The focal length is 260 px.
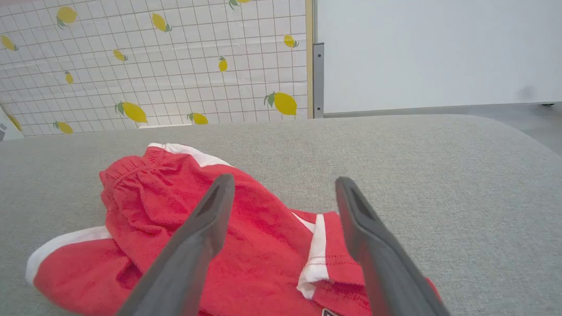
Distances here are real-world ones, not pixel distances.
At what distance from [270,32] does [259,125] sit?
513mm

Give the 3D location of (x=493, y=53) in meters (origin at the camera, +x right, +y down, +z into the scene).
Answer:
(0.797, -0.393, 0.968)

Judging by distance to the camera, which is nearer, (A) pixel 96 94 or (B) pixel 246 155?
(B) pixel 246 155

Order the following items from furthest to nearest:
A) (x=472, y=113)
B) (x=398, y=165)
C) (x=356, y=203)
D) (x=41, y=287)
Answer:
(x=472, y=113), (x=398, y=165), (x=41, y=287), (x=356, y=203)

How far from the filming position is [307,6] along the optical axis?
786 mm

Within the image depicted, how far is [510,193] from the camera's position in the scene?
0.869ft

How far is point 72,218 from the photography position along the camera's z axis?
0.889 feet

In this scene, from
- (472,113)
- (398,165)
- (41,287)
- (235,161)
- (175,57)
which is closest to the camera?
(41,287)

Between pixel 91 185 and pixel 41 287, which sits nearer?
pixel 41 287

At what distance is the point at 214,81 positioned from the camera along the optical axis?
0.92 m

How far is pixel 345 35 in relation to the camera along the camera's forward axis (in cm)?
95.6

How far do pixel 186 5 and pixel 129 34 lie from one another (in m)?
0.23

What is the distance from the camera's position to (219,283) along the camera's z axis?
0.18 meters

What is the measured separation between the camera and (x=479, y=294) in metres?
0.18

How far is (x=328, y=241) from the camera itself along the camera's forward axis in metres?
0.19

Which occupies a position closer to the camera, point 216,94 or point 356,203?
point 356,203

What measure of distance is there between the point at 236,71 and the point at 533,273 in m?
0.88

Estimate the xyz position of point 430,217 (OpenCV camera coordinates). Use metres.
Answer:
(0.138, 0.055, 0.242)

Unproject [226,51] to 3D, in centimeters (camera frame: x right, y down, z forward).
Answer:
(-18.3, -35.7, 86.5)

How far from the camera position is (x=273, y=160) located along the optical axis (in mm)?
337

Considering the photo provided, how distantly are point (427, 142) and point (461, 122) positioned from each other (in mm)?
111

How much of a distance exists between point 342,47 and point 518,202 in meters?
0.86

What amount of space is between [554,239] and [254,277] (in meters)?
0.25
